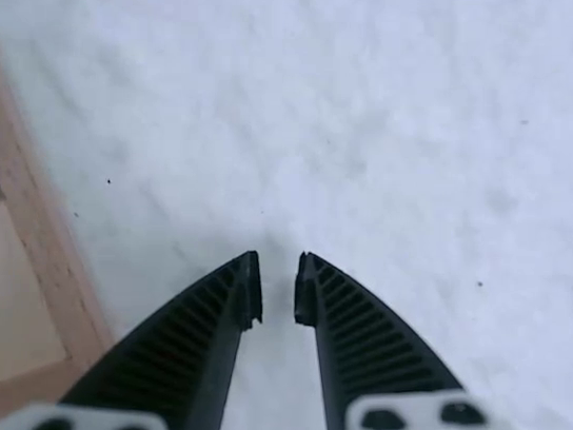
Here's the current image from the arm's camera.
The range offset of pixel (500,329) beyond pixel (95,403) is 6cm.
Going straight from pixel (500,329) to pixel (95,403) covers 11cm.
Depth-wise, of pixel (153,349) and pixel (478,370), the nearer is pixel (153,349).
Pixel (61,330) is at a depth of 13cm.
